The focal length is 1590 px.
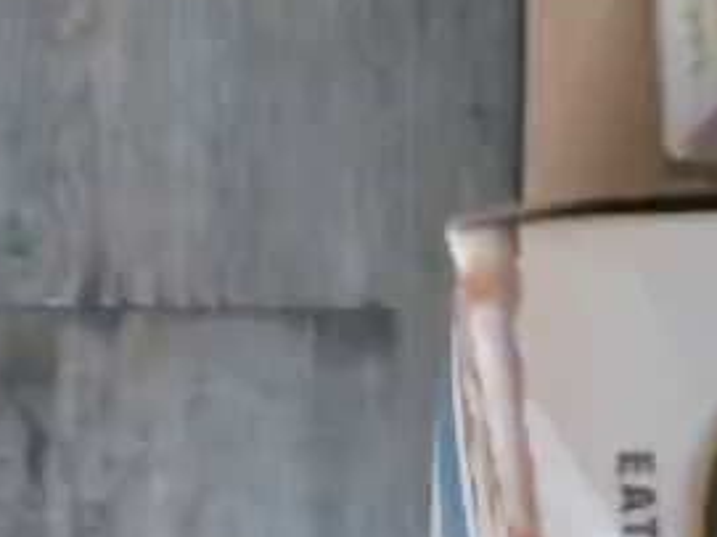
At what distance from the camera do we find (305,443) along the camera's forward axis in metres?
0.415

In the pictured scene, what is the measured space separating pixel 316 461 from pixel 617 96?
13.2cm

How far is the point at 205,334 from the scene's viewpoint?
0.419 m

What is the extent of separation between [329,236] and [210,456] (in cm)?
6.4

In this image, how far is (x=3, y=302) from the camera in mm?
422

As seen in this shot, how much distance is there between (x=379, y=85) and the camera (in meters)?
0.425

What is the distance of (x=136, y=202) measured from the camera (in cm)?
42.4

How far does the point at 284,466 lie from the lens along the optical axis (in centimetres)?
41.4

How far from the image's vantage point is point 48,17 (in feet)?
1.413

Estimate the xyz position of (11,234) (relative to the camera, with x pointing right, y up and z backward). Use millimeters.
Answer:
(-90, 9, -424)

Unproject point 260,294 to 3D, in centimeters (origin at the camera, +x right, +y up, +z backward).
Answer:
(-2.5, -0.7, -42.0)

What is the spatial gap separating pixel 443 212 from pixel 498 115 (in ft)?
0.100

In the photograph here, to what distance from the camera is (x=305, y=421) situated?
1.363 ft

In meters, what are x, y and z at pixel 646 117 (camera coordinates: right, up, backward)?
(0.062, 0.033, -0.340)

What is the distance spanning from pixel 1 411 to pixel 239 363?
0.201 feet

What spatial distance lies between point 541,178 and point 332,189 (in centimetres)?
9.4

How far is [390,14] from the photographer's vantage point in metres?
0.427

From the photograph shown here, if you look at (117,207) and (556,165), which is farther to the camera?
(117,207)
